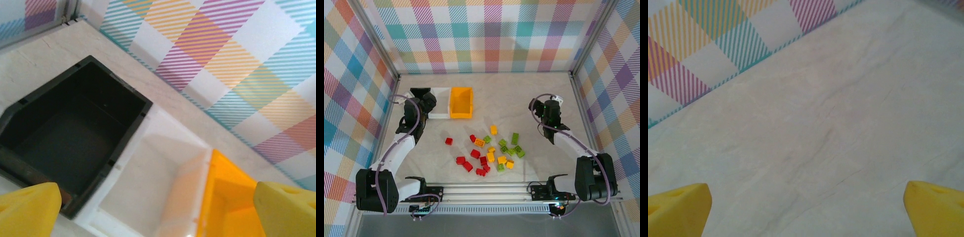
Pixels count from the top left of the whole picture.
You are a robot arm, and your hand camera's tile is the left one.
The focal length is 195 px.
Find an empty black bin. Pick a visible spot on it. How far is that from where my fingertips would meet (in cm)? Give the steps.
Where the fingertips would meet: pixel (157, 192), depth ≈ 9.3 cm
Empty black bin: pixel (114, 79), depth ≈ 29.0 cm
Forward = object depth − fingertip depth = 29.0 − 9.3 = 19.7 cm
Right of the fingertips ≈ -6.1 cm
Down from the fingertips ≈ -9.5 cm
Distance = √(forward² + right² + down²) = √(19.7² + (-6.1)² + (-9.5)²) = 22.7 cm
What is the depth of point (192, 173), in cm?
30.4
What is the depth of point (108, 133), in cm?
32.3
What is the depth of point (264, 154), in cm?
55.3
